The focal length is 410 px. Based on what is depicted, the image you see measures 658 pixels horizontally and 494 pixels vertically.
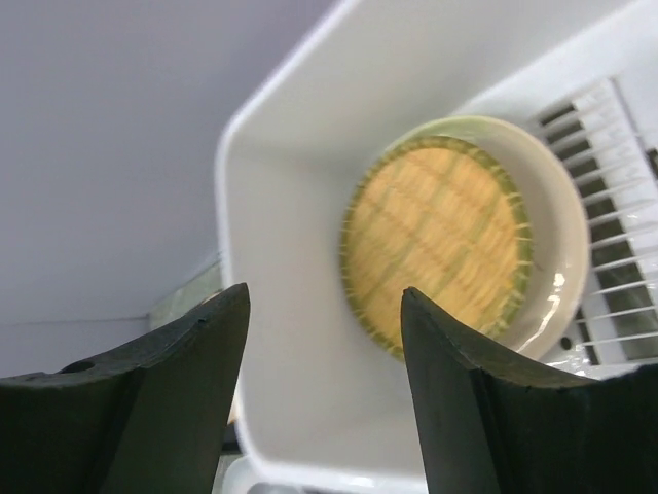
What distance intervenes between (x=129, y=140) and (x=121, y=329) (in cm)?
70.3

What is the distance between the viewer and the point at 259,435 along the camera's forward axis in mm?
284

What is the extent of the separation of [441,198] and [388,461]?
187mm

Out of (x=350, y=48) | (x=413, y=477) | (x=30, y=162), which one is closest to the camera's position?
(x=413, y=477)

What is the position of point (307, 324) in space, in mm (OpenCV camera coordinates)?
(-25, 68, 347)

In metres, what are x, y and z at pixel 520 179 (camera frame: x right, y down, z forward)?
(0.129, -0.046, 0.281)

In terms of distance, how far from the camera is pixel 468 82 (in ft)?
1.049

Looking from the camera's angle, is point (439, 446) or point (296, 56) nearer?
point (439, 446)

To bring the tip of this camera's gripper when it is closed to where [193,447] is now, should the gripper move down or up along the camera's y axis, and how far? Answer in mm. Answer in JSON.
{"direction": "down", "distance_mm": 29}

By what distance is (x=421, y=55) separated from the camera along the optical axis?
0.950 ft

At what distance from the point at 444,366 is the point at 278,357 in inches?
9.86

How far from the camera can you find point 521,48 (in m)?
0.290

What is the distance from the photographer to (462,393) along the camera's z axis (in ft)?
0.243

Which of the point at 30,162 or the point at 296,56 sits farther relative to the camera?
the point at 30,162

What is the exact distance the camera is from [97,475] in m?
0.063

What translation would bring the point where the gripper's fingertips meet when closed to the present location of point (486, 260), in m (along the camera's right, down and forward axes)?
(0.110, -0.007, 0.133)

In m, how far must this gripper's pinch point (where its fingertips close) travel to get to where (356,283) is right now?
0.223

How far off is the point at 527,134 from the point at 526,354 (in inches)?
5.91

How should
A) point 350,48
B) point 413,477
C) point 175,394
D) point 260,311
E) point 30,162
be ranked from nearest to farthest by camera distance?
1. point 175,394
2. point 413,477
3. point 350,48
4. point 260,311
5. point 30,162

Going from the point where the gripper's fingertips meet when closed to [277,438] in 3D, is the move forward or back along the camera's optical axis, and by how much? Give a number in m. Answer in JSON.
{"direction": "forward", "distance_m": 0.136}

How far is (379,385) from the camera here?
36.5 centimetres

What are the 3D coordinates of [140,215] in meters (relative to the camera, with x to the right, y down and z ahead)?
(-0.256, -0.038, 0.523)

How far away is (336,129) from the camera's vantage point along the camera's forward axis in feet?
1.162

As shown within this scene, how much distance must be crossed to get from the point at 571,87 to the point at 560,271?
0.427 feet

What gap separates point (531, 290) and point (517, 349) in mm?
42

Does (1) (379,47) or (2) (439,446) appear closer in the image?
(2) (439,446)

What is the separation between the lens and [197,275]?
0.761 m
